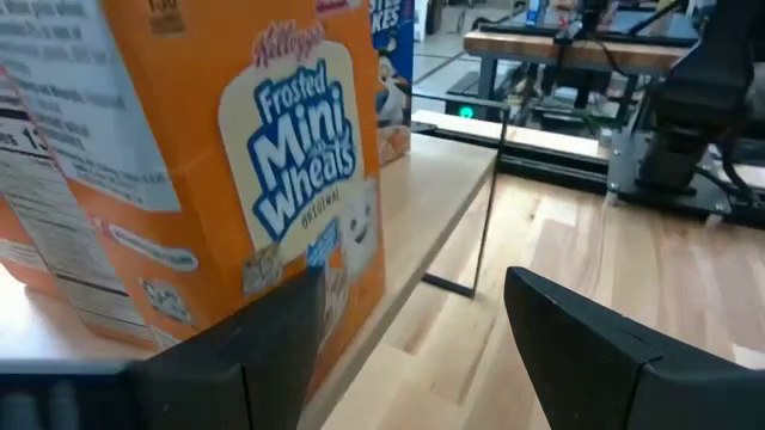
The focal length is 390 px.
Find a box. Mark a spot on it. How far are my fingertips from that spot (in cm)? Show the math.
Where the fingertips would meet: at (420, 286), depth: about 11.0 cm
Box: at (206, 123), depth: about 6.8 cm
Ahead = object depth - fingertip depth = 6.8 - 11.0 = -4.2 cm
Right of the fingertips: about -4.2 cm
Down from the fingertips: about -3.6 cm
Total distance = sqrt(ahead^2 + right^2 + down^2) = sqrt((-4.2)^2 + (-4.2)^2 + (-3.6)^2) = 6.9 cm
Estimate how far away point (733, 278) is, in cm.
37.3
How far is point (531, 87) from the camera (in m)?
2.507
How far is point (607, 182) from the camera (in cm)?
48.5
